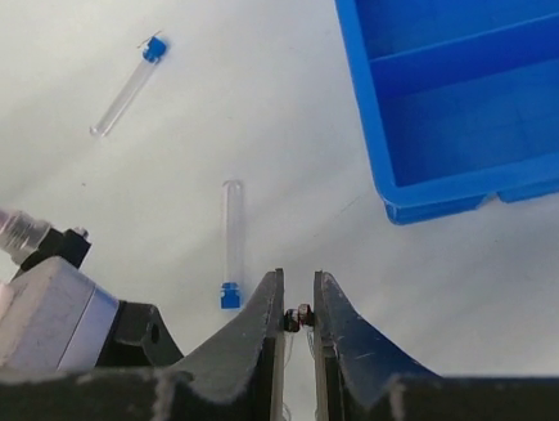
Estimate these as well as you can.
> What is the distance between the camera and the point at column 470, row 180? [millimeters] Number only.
239
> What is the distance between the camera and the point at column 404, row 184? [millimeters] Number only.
325
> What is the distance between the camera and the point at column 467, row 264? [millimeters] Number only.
309
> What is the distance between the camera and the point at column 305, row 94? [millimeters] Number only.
359
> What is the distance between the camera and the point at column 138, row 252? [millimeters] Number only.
366
